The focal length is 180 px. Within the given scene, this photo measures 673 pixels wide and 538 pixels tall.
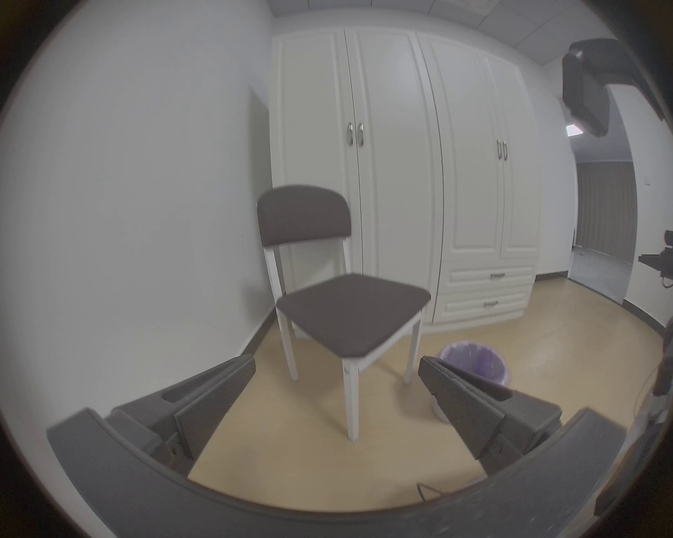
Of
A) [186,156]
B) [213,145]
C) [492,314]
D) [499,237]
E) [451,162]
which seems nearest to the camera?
[186,156]

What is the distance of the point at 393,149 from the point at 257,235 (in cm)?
87.2

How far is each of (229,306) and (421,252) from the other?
0.932 m

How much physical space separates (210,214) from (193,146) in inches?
10.92

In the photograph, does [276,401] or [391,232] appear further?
[391,232]

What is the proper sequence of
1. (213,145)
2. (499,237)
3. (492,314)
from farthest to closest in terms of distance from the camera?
(492,314) > (499,237) > (213,145)

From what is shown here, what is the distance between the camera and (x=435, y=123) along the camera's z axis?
0.634m

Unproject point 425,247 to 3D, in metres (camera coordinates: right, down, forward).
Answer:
(0.434, -0.106, 0.818)

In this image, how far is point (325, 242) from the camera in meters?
0.832

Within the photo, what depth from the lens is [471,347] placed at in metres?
0.516

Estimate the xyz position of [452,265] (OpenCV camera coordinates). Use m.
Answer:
(0.605, -0.021, 0.833)

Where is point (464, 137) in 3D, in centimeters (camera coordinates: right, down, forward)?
(63.1, -64.5, 63.8)

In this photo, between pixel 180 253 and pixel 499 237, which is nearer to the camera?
pixel 180 253

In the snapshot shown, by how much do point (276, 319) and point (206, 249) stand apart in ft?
2.490

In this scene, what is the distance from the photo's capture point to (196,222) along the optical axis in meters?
0.558

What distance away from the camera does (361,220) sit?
79.9cm

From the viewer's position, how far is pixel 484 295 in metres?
0.869

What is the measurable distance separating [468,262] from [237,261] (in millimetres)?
1185

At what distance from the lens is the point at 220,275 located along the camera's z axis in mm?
698

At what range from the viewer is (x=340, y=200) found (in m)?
0.716

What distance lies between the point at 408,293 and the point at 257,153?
1.200 metres

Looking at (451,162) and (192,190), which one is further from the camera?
(451,162)

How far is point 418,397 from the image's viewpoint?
0.586 m
